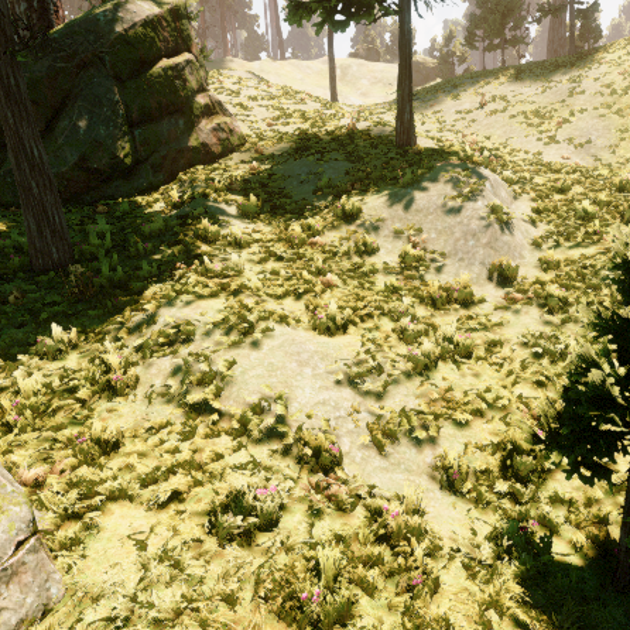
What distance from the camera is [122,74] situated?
1438 cm

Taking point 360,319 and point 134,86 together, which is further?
point 134,86

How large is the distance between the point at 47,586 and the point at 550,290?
847 cm

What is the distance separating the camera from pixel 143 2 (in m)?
14.8

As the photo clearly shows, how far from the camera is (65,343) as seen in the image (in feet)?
23.8

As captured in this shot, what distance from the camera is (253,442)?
18.1 feet

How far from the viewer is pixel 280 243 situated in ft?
35.1

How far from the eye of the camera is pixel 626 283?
12.3 feet

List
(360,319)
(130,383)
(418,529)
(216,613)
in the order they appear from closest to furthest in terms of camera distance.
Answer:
(216,613) < (418,529) < (130,383) < (360,319)

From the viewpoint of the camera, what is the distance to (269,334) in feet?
23.2

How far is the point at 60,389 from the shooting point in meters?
6.47

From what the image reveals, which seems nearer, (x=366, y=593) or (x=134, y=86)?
(x=366, y=593)

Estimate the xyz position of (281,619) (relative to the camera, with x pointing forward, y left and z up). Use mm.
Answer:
(3435, 237, -2330)

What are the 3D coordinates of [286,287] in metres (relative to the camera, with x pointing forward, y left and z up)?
(8.69, 0.50, 0.50)

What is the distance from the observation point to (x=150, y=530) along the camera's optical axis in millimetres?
4314

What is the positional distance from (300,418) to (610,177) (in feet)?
41.2

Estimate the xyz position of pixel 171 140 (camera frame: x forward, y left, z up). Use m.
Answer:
(15.64, 4.58, 5.68)

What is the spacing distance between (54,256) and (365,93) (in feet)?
192

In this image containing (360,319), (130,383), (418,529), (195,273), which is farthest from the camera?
(195,273)

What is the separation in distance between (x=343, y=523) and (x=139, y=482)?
2153 mm

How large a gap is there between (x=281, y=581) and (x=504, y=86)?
93.5ft

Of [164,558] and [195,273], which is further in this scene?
[195,273]

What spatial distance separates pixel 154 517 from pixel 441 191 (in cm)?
977
